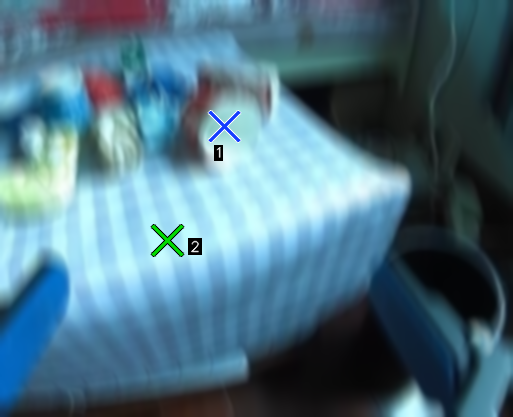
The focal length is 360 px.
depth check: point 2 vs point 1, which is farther point 1
